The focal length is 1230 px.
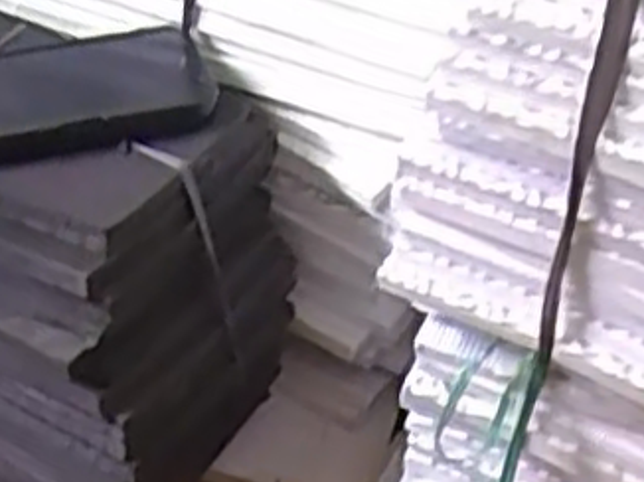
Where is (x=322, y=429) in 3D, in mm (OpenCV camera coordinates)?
(1, 115, 745)

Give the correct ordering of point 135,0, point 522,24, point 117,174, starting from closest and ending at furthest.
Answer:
1. point 522,24
2. point 117,174
3. point 135,0

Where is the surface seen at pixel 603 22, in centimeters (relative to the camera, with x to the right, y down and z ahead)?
(9.5, -7.4, 43.0)

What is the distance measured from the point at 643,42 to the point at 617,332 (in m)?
0.12

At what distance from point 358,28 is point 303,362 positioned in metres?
0.23

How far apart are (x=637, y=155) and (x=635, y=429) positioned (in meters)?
0.15

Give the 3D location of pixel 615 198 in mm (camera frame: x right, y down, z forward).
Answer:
(107, -15, 461)

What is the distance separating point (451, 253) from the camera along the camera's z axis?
1.697ft

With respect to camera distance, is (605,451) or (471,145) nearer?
(471,145)

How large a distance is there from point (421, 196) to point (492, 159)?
0.04 m

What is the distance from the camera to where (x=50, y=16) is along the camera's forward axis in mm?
650

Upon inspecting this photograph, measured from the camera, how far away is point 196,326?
593mm

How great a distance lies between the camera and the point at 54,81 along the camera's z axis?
0.68 m

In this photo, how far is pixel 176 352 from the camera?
0.58 m

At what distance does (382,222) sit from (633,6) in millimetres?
230

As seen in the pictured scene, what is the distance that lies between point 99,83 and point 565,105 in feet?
1.01

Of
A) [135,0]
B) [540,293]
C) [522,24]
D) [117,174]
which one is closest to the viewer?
[522,24]

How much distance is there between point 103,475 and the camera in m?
0.59

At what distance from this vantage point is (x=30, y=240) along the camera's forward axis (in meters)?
0.54

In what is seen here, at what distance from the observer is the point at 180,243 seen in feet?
1.90

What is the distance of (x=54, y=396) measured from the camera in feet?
1.89

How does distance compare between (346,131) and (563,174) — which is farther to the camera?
(346,131)
